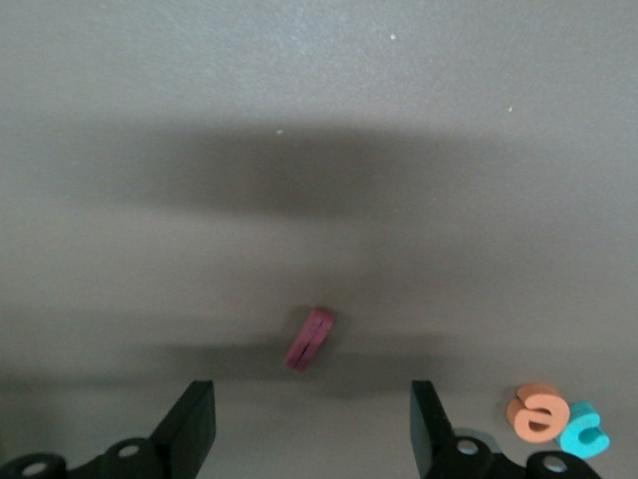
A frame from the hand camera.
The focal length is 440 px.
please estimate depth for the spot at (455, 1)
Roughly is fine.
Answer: ~0.14 m
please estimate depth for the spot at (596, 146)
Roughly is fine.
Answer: ~0.16 m
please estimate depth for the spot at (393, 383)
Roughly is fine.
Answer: ~0.19 m
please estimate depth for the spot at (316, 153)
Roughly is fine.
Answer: ~0.16 m
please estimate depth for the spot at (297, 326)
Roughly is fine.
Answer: ~0.18 m
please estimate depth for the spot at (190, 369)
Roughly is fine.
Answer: ~0.18 m
